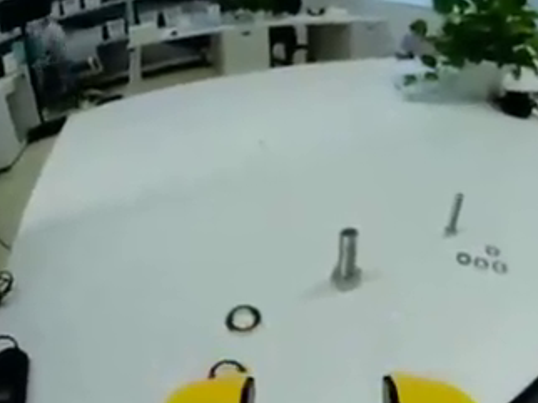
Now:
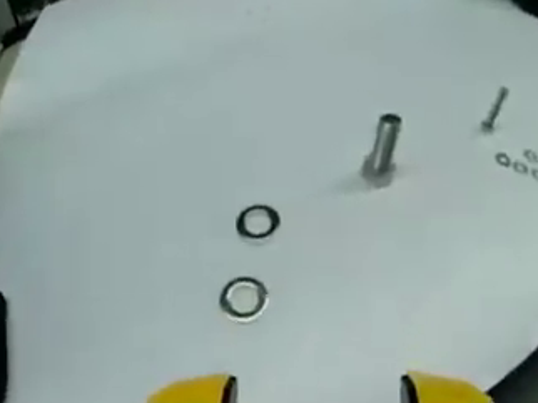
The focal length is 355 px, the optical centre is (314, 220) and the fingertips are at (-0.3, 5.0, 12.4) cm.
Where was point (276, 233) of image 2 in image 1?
[258, 327]
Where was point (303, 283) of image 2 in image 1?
[283, 370]
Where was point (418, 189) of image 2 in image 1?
[384, 290]
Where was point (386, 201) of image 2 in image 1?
[354, 302]
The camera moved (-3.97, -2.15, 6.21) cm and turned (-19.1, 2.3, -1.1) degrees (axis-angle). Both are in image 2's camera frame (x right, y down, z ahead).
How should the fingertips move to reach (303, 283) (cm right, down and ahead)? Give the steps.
Same point in image 1: (283, 370)
Lens distortion: too large to triangulate
Depth ~ 26.3 cm
Right of the camera = (x - centre x) * depth / focal length = (303 - 314) * 26.3 / 355 = -0.8 cm
Down from the camera = (y - centre y) * depth / focal length = (283 - 220) * 26.3 / 355 = 4.7 cm
Offset = (right, down, depth) - fingertips = (-0.8, 4.7, 26.3) - (-0.3, 5.0, 12.4) = (-0.5, -0.3, 13.9) cm
Would closing now pinch that exact spot? no
